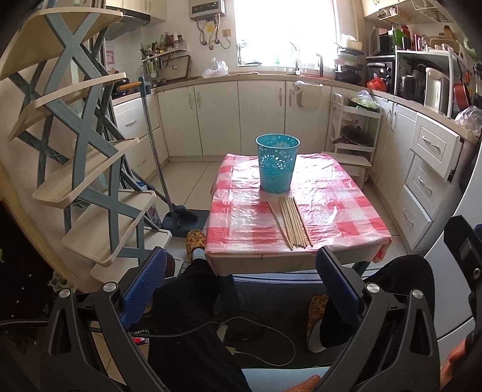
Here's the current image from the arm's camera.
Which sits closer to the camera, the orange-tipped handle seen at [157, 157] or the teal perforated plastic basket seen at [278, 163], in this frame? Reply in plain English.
Between the orange-tipped handle seen at [157, 157] and the teal perforated plastic basket seen at [278, 163], the one closer to the camera is the teal perforated plastic basket.
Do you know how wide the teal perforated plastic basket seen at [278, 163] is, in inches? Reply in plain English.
A gripper closing on the teal perforated plastic basket seen at [278, 163] needs an opening of about 4.2in.
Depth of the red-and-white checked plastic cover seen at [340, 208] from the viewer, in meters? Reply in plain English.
Looking through the camera, the red-and-white checked plastic cover seen at [340, 208] is about 0.497m away.
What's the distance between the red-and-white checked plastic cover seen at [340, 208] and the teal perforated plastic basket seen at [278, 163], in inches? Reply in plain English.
Going straight from the red-and-white checked plastic cover seen at [340, 208] to the teal perforated plastic basket seen at [278, 163] covers 9.2in.
